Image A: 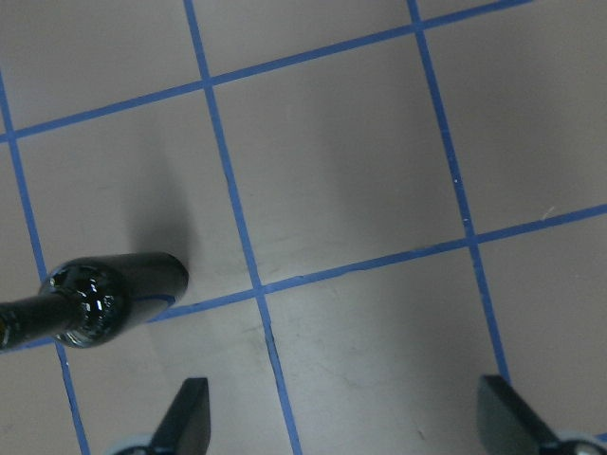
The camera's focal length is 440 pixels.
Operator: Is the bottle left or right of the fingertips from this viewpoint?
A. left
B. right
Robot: A
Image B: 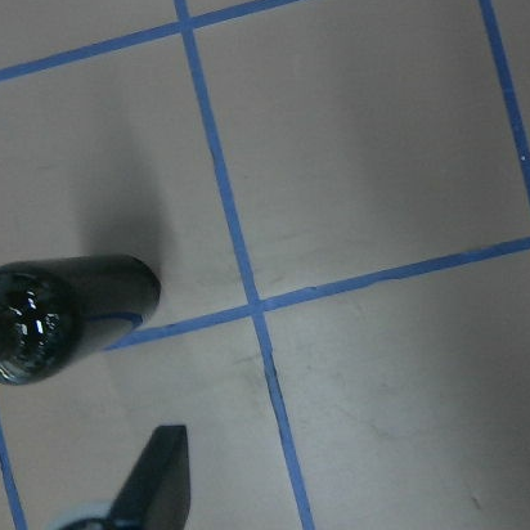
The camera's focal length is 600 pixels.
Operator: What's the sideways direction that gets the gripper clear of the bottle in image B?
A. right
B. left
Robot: A
